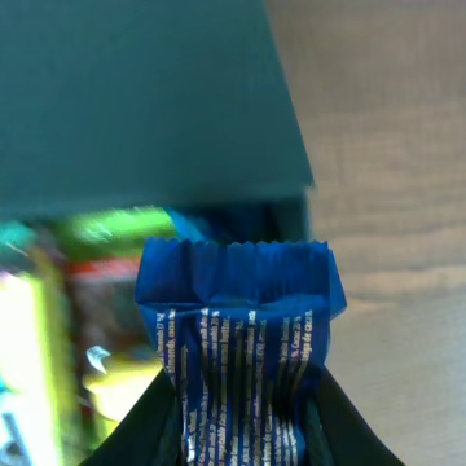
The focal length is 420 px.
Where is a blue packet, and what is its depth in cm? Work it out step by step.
Position in the image: (241, 302)
Edge pixels: (158, 352), (327, 355)
Apparent size = √((327 − 158)² + (355 − 352)²) = 169 px
Real size ≈ 2.9 cm
Depth = focal length × real size / apparent size = 420 × 2.9 / 169 = 7.2 cm
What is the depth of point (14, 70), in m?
0.180
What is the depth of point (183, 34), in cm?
20.2
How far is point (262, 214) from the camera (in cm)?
22.5
